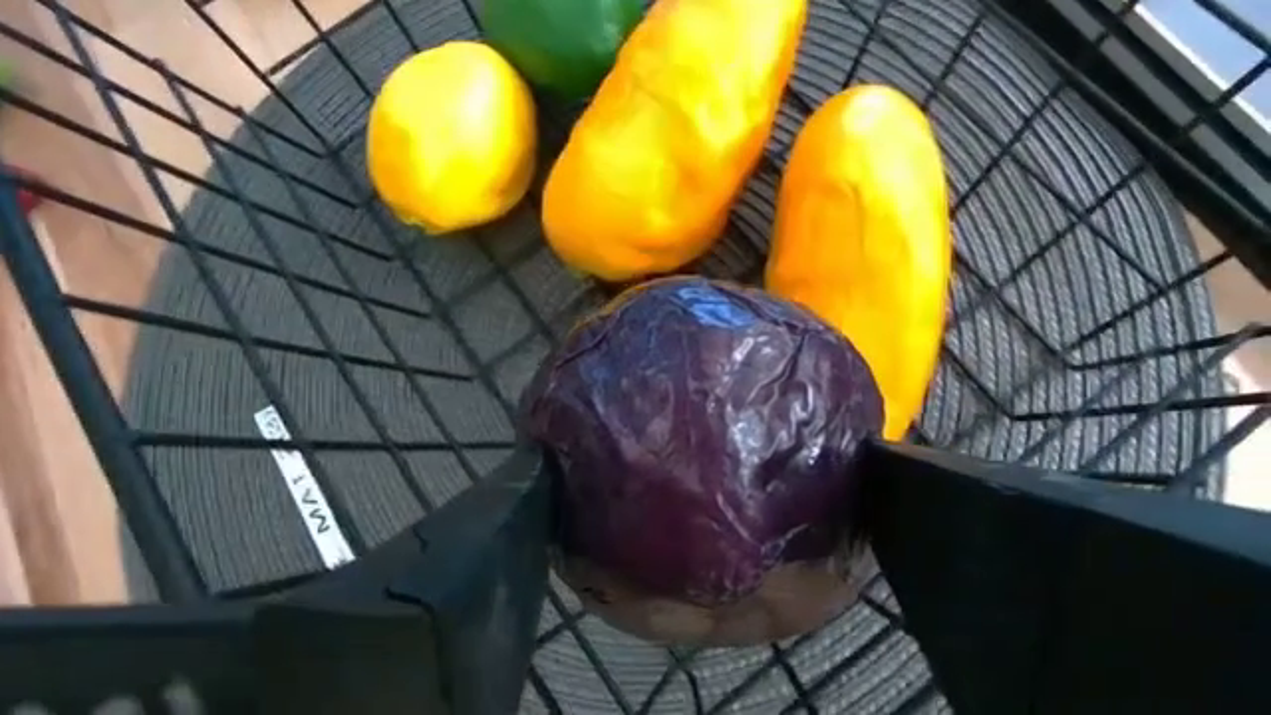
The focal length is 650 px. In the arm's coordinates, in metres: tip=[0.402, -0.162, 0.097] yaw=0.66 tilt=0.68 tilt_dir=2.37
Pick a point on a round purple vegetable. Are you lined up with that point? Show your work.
Round purple vegetable: at (700, 467)
Spot straight below the gripper: (710, 468)
Error right in the image ~ -0.001 m
Error up in the image ~ -0.003 m
Image right, in the arm's axes = (cos(yaw), sin(yaw)) = (cos(0.66), sin(0.66)) = (0.790, 0.613)
Image up, in the arm's axes = (-sin(yaw), cos(yaw)) = (-0.613, 0.790)
Move = error right * image right + error up * image up = -0.001 * (0.790, 0.613) + (-0.003) * (-0.613, 0.790) = (0.001, -0.003) m
Target = tip + move = (0.402, -0.162) + (0.001, -0.003) = (0.403, -0.165) m
Distance to move = sqrt(0.001**2 + (-0.003)**2) = 0.003 m
Lined up (within 0.02 m)? 0.003 < 0.02, so yes
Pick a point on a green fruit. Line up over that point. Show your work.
Green fruit: at (566, 38)
Spot straight below the gripper: (710, 468)
Error right in the image ~ -0.043 m
Error up in the image ~ 0.146 m
Image right, in the arm's axes = (cos(yaw), sin(yaw)) = (cos(0.66), sin(0.66)) = (0.790, 0.613)
Image up, in the arm's axes = (-sin(yaw), cos(yaw)) = (-0.613, 0.790)
Move = error right * image right + error up * image up = -0.043 * (0.790, 0.613) + 0.146 * (-0.613, 0.790) = (-0.123, 0.089) m
Target = tip + move = (0.402, -0.162) + (-0.123, 0.089) = (0.279, -0.073) m
Distance to move = sqrt((-0.123)**2 + 0.089**2) = 0.152 m
Lined up before the move (within 0.02 m)? 0.152 >= 0.02, so no
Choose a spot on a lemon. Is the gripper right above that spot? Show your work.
Lemon: at (453, 136)
Spot straight below the gripper: (710, 468)
Error right in the image ~ -0.077 m
Error up in the image ~ 0.111 m
Image right, in the arm's axes = (cos(yaw), sin(yaw)) = (cos(0.66), sin(0.66)) = (0.790, 0.613)
Image up, in the arm's axes = (-sin(yaw), cos(yaw)) = (-0.613, 0.790)
Move = error right * image right + error up * image up = -0.077 * (0.790, 0.613) + 0.111 * (-0.613, 0.790) = (-0.129, 0.040) m
Target = tip + move = (0.402, -0.162) + (-0.129, 0.040) = (0.273, -0.122) m
Distance to move = sqrt((-0.129)**2 + 0.040**2) = 0.135 m
Lined up (within 0.02 m)? 0.135 >= 0.02, so no
